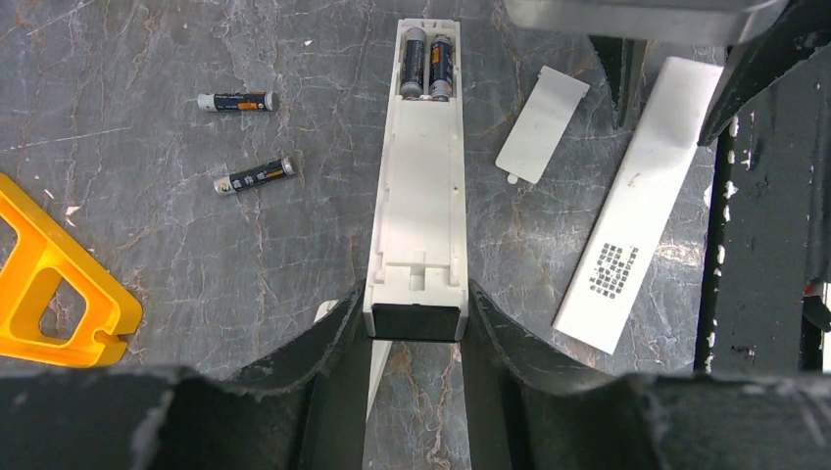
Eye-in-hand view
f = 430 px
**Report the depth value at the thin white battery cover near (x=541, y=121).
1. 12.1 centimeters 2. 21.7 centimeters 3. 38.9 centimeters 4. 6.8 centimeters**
2

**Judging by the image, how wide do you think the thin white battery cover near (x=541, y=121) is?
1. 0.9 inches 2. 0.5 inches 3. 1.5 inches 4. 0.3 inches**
1

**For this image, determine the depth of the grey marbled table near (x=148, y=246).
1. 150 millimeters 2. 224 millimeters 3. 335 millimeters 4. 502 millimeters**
2

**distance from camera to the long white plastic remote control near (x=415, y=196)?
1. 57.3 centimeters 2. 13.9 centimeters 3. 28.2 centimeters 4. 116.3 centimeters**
2

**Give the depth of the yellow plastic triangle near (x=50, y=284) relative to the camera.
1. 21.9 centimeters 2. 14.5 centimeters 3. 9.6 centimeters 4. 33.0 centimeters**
1

